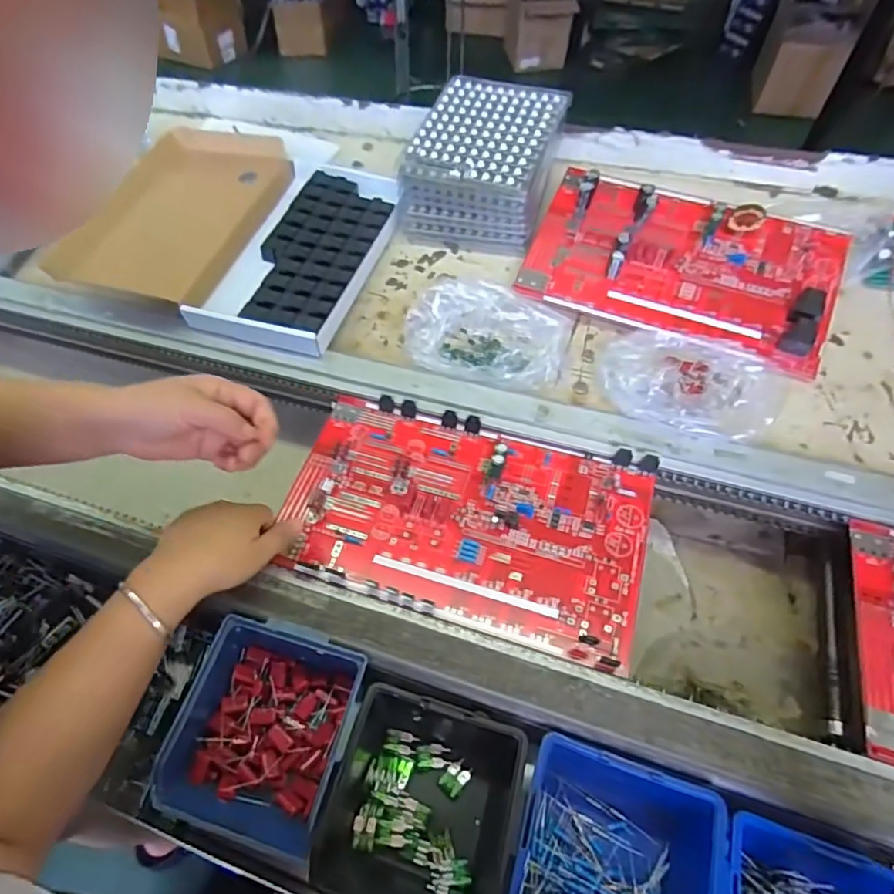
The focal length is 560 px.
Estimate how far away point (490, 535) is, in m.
0.490
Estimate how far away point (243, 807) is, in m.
0.391
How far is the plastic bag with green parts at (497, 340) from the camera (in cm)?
59.8
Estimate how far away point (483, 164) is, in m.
0.632
